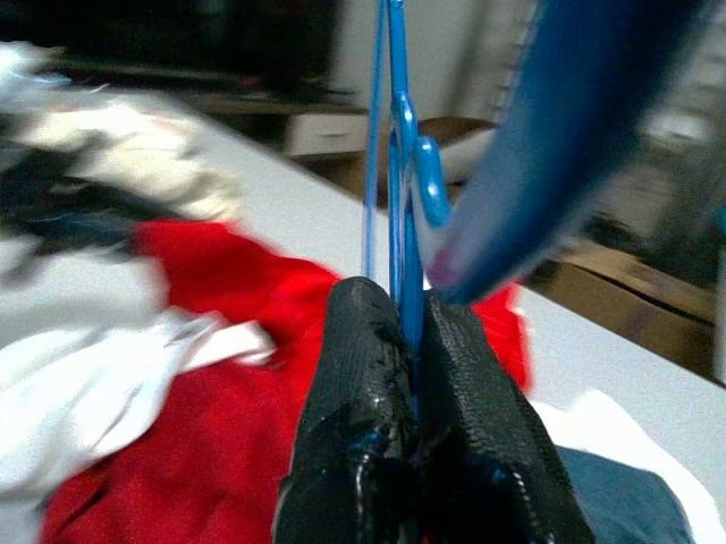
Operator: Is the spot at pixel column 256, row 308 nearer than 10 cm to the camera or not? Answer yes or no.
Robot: No
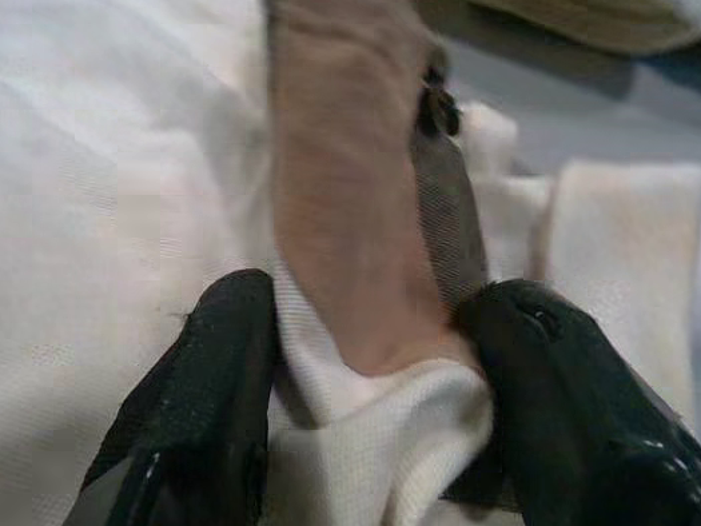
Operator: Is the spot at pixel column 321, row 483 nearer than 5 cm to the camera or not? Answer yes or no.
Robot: No
